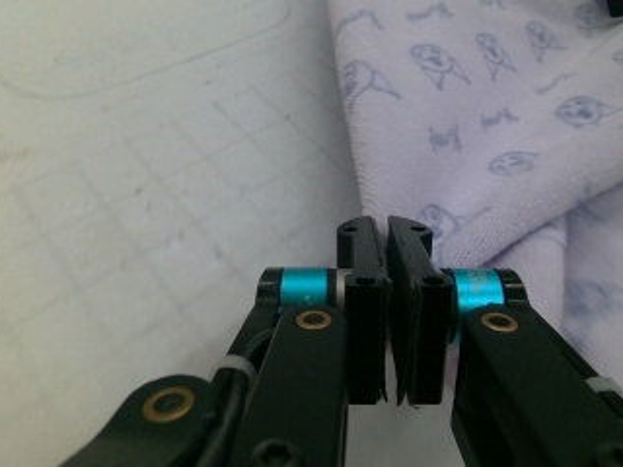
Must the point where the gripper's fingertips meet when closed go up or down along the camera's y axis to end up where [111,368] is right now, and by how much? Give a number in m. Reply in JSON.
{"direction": "down", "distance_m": 0.029}

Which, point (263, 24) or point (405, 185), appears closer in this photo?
point (405, 185)

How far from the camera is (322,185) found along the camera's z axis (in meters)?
0.16

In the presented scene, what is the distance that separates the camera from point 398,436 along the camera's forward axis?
4.47 inches

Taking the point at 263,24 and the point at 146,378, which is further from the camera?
the point at 263,24

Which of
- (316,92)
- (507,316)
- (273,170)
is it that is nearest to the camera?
(507,316)

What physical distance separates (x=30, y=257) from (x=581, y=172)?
0.18 meters

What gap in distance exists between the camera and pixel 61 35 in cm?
19.9

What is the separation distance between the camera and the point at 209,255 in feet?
0.46

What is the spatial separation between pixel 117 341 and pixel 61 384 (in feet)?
0.05

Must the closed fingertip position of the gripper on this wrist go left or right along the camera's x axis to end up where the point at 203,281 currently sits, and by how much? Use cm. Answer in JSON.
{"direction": "left", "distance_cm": 5.1}

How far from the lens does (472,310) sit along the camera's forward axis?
0.07 metres

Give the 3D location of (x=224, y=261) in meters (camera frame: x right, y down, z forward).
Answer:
(-0.028, 0.009, 0.140)

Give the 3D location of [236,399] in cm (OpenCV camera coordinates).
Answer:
(-1.1, 2.4, 6.1)

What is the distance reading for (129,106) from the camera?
0.18 m

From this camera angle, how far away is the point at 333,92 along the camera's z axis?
0.20 meters

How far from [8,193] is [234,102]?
0.09m

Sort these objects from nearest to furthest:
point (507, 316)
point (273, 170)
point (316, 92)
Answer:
point (507, 316)
point (273, 170)
point (316, 92)

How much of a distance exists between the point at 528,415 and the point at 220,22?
0.22 metres

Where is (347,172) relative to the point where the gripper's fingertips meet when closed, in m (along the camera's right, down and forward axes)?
(-0.003, -0.032, 0.055)

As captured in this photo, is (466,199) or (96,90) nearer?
(466,199)

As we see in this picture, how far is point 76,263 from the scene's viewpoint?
0.443ft

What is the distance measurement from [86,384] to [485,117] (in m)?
0.17

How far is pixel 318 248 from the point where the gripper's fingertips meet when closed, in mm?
37

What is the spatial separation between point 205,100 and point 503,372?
0.16m

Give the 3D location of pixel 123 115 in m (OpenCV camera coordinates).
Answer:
(-0.075, -0.047, 0.174)

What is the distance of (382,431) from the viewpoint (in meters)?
0.11
